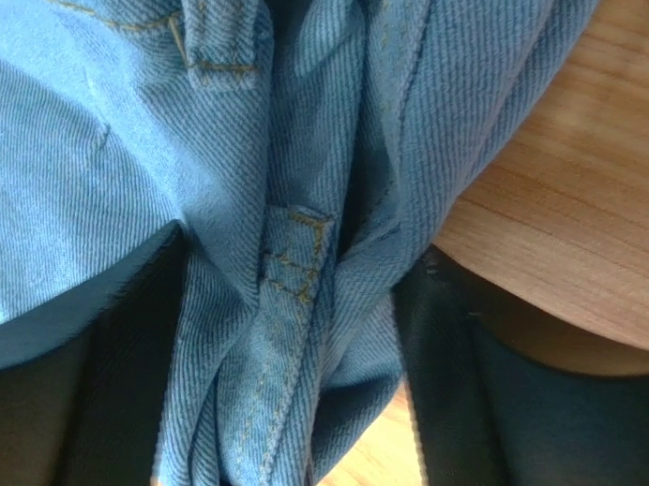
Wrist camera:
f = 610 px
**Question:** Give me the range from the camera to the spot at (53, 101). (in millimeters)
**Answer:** around 158 mm

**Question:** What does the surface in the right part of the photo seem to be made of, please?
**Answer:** Wood, or something wood-patterned

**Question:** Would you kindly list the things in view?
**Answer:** Blue denim-like garment, two dark gripper fingers, wood-grain surface

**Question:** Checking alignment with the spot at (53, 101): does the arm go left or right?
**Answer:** left

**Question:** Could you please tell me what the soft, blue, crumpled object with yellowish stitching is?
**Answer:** It appears to be a crumpled piece of clothing, though its exact type is hard to tell.

